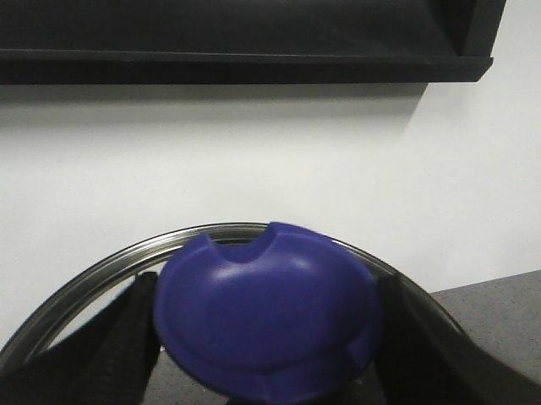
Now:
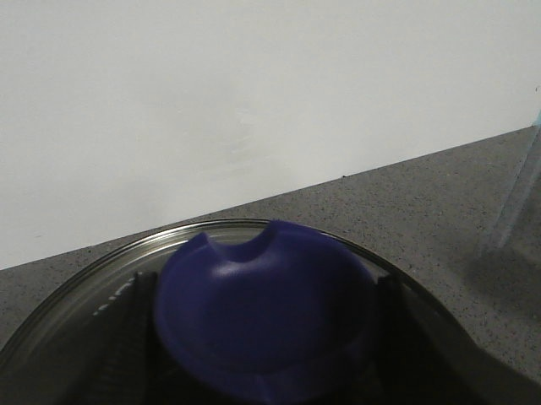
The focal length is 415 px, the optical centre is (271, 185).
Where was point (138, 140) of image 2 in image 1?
hidden
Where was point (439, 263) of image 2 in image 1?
hidden
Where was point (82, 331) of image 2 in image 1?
on the gripper
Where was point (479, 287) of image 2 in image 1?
out of view
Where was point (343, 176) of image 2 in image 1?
hidden
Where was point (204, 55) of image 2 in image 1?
[298, 197]
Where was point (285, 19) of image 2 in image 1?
[361, 171]
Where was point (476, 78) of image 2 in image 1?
[527, 216]
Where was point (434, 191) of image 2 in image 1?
[493, 318]
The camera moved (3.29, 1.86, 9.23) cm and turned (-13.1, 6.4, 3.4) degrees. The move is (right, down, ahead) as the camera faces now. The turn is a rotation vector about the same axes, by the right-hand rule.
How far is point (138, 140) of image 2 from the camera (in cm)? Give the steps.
Same point in image 1: hidden, so can't triangulate
Depth by eye ≈ 36.4 cm
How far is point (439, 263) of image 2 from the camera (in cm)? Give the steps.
Same point in image 1: hidden, so can't triangulate
Depth by eye ≈ 39.6 cm
